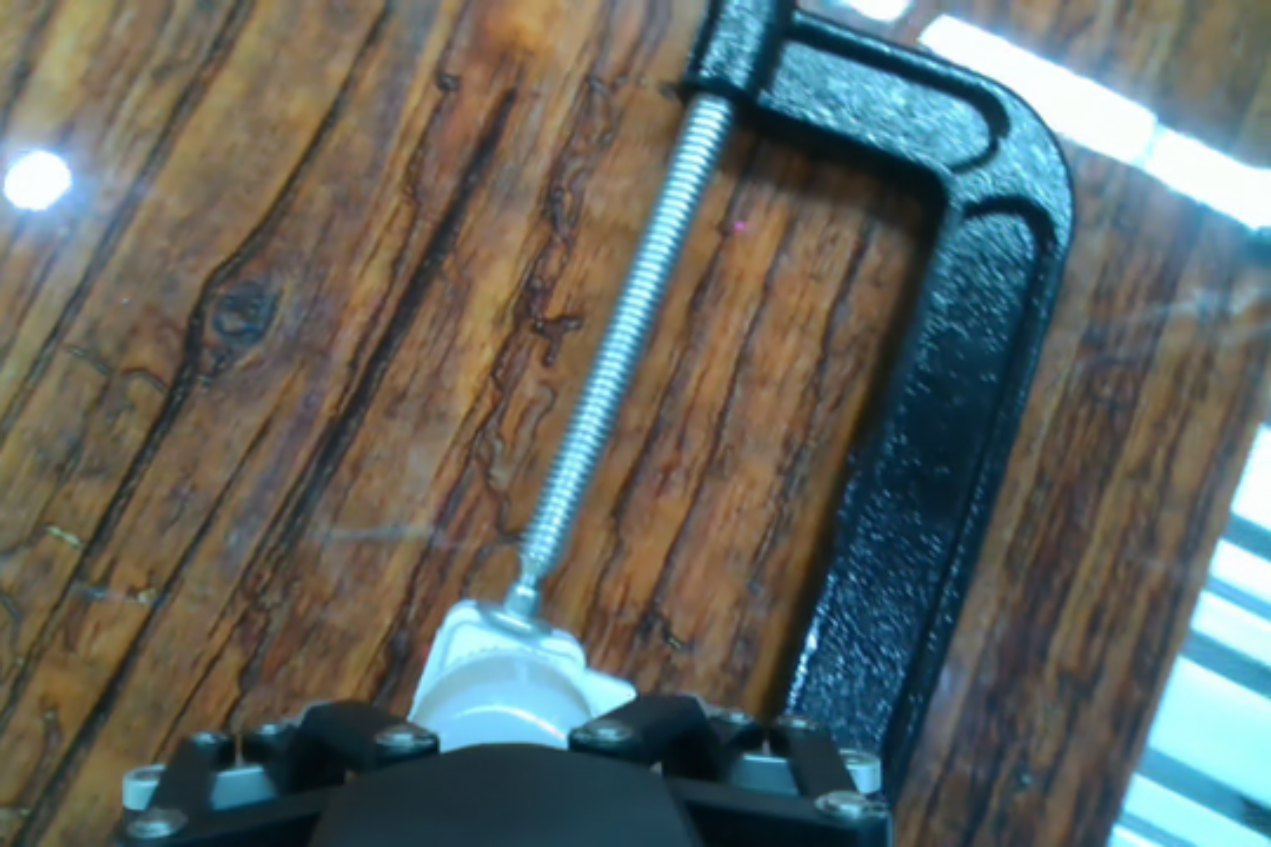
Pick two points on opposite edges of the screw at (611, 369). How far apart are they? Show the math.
True size ≈ 16.9 cm
Edge pixels: (519, 607), (717, 98)
Size in the image = √((717 − 519)² + (607 − 98)²) = 546 px
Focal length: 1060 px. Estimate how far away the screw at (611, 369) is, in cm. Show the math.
Depth = focal length × true size / size in the image = 1060 × 16.9 / 546 = 32.8 cm
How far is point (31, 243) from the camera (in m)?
0.350
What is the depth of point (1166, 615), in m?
0.342
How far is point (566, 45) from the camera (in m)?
0.356
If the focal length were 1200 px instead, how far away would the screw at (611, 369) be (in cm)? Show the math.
Depth = focal length × true size / size in the image = 1200 × 16.9 / 546 = 37.1 cm
